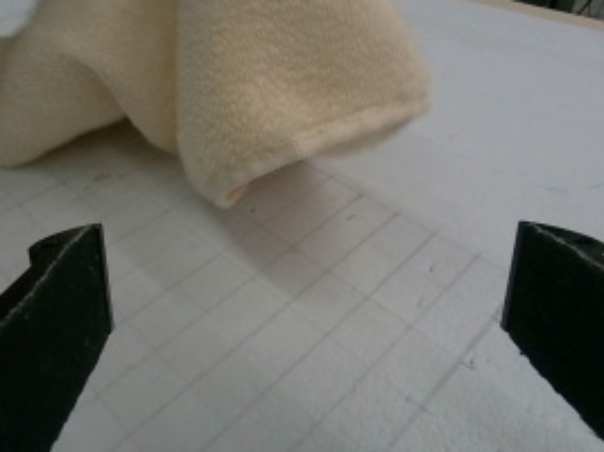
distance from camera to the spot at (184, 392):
15.9 cm
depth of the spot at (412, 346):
17.3 cm
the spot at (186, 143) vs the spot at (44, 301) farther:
The spot at (186, 143)
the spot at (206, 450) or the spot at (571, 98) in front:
The spot at (206, 450)
